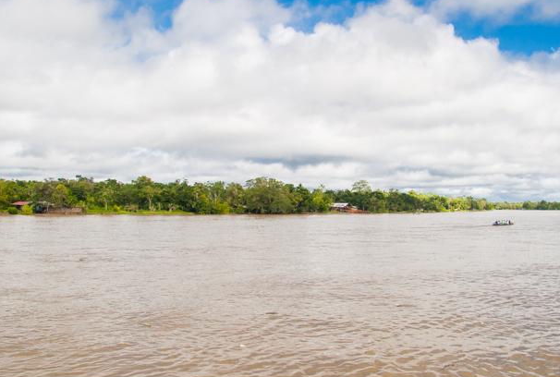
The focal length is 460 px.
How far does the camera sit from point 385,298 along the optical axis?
21.0 metres

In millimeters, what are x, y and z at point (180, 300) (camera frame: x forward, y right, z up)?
(20631, -4430, -5067)

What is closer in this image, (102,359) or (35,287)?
(102,359)

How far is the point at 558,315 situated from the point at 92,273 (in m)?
25.5

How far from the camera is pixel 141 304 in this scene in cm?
1971

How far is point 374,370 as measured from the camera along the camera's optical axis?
453 inches

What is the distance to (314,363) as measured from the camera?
1209 centimetres

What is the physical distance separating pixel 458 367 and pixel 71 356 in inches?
410

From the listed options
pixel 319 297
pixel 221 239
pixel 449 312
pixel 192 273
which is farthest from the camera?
pixel 221 239

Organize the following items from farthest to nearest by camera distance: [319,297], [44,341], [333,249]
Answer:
[333,249] > [319,297] > [44,341]

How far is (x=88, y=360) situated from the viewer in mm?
12295

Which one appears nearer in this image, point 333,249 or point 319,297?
point 319,297

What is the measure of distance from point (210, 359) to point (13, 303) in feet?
38.9

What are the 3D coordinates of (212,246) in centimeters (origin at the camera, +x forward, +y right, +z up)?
(4995, -733, -636)

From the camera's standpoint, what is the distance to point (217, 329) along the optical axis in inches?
615

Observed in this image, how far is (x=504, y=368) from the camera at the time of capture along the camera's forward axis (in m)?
11.7

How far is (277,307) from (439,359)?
8274 mm

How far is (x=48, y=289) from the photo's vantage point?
23.1m

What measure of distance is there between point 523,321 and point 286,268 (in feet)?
57.5

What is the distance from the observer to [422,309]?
18751 millimetres

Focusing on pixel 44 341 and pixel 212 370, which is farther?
pixel 44 341

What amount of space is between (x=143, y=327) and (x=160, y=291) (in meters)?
7.23

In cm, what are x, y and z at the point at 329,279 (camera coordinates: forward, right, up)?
(2715, 297, -547)
